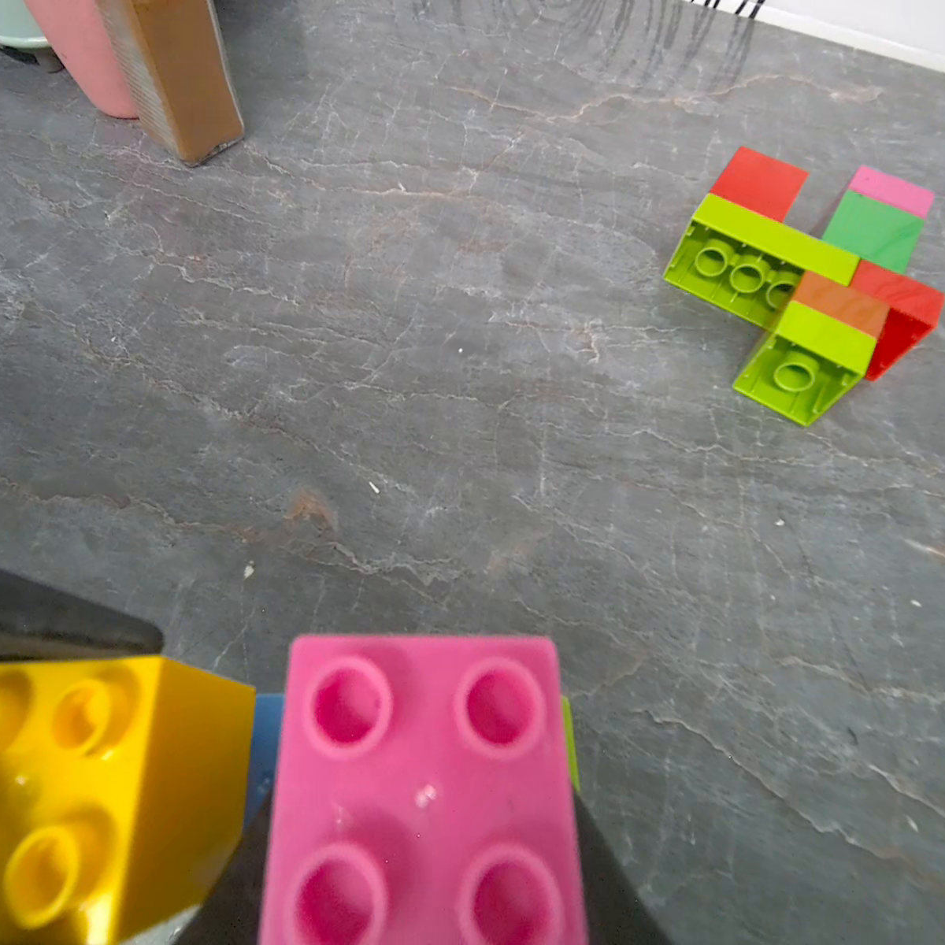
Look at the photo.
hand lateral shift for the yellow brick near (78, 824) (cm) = left 4
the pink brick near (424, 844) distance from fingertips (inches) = 2
